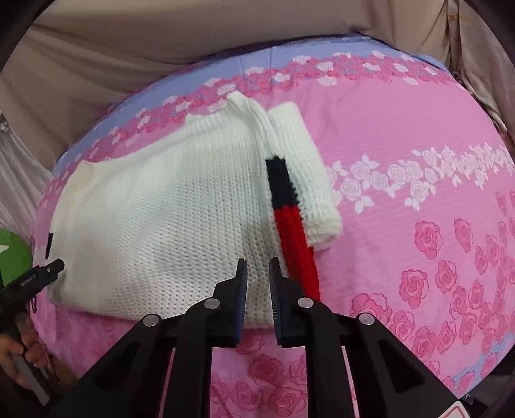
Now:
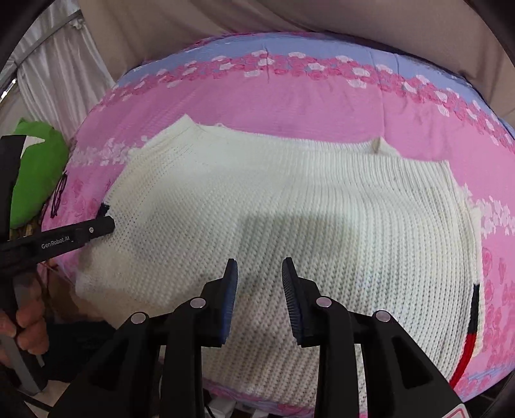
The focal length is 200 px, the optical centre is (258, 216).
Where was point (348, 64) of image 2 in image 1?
[214, 86]
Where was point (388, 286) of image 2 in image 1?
hidden
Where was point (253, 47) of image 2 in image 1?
[137, 107]
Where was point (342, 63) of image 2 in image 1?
[208, 88]
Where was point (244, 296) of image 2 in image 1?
hidden
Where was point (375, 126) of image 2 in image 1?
hidden
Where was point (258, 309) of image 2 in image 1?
hidden
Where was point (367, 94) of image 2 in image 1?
hidden
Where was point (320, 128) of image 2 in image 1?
hidden
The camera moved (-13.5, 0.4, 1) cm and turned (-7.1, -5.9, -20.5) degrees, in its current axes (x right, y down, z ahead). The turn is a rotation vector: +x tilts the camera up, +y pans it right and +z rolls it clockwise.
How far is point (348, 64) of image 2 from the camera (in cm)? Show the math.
Same point in image 1: (214, 86)
Lens distortion: too large to triangulate
Depth by eye ≈ 28.6 cm
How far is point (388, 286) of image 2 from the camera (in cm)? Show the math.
Same point in image 1: hidden, so can't triangulate
Depth by eye ≈ 11.8 cm
